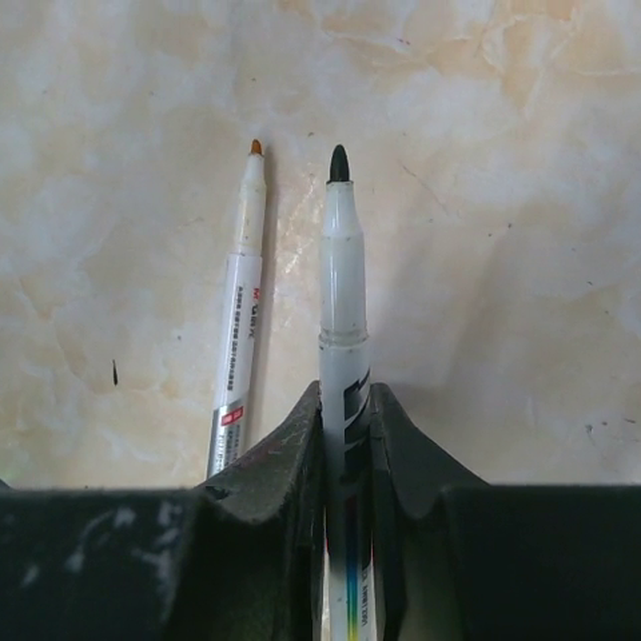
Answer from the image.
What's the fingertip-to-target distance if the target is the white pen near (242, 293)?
43 mm
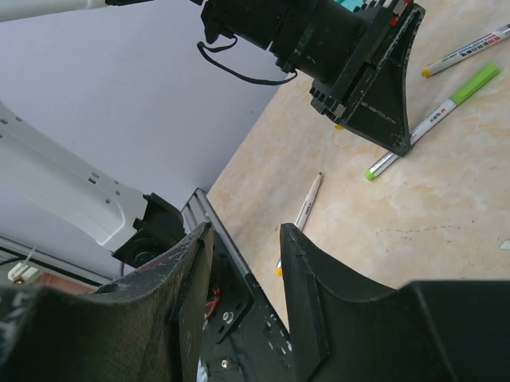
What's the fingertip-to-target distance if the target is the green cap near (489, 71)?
259 mm
